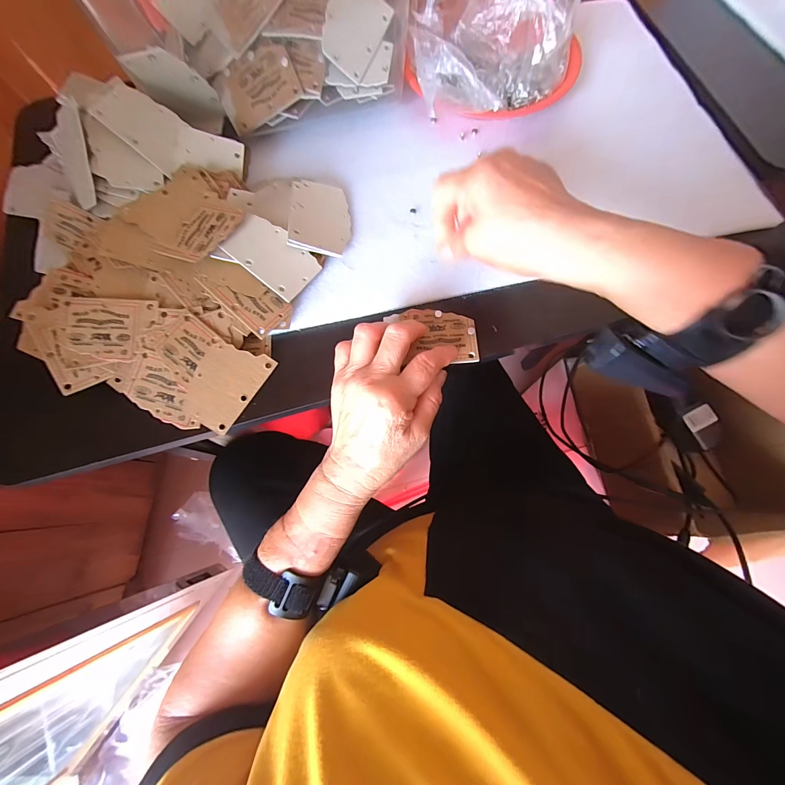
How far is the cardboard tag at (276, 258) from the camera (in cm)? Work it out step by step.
Endpoints: (238, 227), (307, 286)
True size ≈ 8.4 cm
Size in pixels = sqrt((307 - 238)^2 + (286 - 227)^2) = 91 px
Focal length ≈ 340 px
Distance from the camera = focal length * true size / size in pixels = 340 * 8.4 / 91 = 31.4 cm
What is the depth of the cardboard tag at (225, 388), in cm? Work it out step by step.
Endpoints: (265, 354), (208, 429)
True size ≈ 8.4 cm
Size in pixels = sqrt((265 - 208)^2 + (429 - 354)^2) = 94 px
Distance from the camera = focal length * true size / size in pixels = 340 * 8.4 / 94 = 30.4 cm
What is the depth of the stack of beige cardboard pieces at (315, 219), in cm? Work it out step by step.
Endpoints: (319, 182), (319, 254)
True size ≈ 7.1 cm
Size in pixels = 254 - 182 = 72 px
Distance from the camera = focal length * true size / size in pixels = 340 * 7.1 / 72 = 33.5 cm
